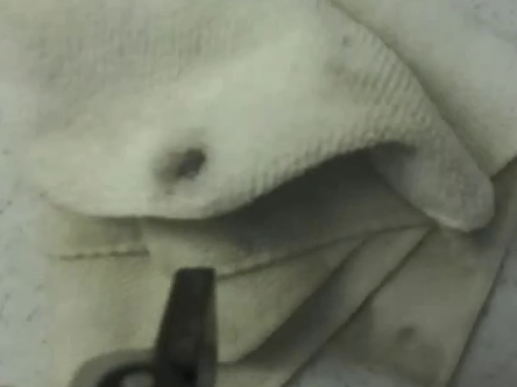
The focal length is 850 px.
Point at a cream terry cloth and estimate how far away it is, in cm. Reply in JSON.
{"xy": [296, 136], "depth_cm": 17.7}
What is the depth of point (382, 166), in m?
0.199
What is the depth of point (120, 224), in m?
0.255
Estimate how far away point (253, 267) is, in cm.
23.3
